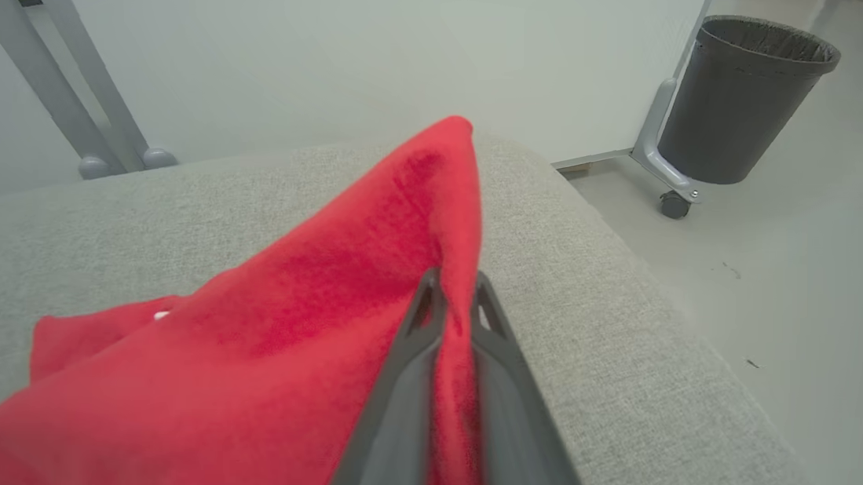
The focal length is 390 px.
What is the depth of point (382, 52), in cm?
57.0
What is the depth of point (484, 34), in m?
0.60
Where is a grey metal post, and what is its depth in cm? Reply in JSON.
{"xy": [54, 96], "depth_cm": 47.6}
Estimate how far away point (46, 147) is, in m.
0.51
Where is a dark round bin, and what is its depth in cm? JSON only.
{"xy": [759, 61], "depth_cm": 71.6}
